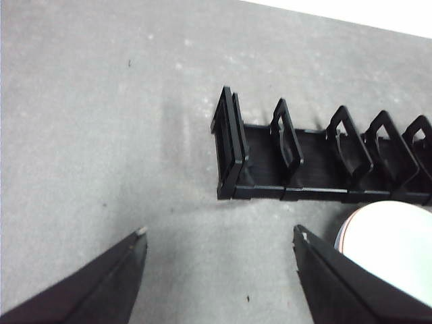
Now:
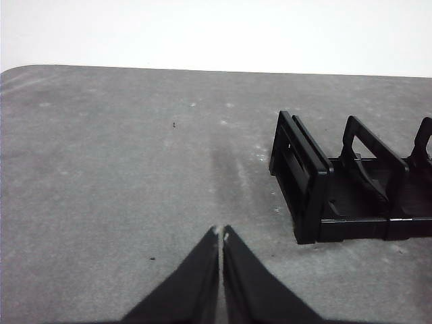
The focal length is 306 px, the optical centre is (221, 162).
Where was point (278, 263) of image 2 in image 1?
[199, 215]
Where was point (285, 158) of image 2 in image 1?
[221, 127]
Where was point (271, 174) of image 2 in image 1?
[211, 133]
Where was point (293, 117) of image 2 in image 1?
[233, 95]
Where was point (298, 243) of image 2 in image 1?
[218, 198]
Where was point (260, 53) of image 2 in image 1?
out of view
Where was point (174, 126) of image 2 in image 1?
[129, 65]
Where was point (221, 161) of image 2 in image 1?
[170, 114]
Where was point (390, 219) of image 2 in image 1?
[286, 188]
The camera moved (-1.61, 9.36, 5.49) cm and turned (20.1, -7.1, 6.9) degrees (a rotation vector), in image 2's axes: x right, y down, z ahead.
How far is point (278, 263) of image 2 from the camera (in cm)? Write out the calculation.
In image 1: (199, 215)
Lens distortion: small
With the camera's turn undone = (199, 215) rotated by (-20.1, 7.1, -6.9) degrees = (251, 338)
Shift in y = 338 - 263 = 75 px
Pixels from centre = 338 - 162 = 176 px
Depth = (focal length · move down - pixels from centre · move ahead) / shift = (306 · 9.36 - 176 · 5.49) / 75 = (2864.16 - 966.24) / 75 = 1897.92 / 75 = 25.3 cm
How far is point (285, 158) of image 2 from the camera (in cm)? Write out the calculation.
In image 1: (221, 127)
Lens distortion: small
With the camera's turn undone = (221, 127) rotated by (-20.1, 7.1, -6.9) degrees = (262, 234)
Shift in y = 234 - 158 = 76 px
Pixels from centre = 234 - 162 = 72 px
Depth = (focal length · move down - pixels from centre · move ahead) / shift = (306 · 9.36 - 72 · 5.49) / 76 = (2864.16 - 395.28) / 76 = 2468.88 / 76 = 32.5 cm
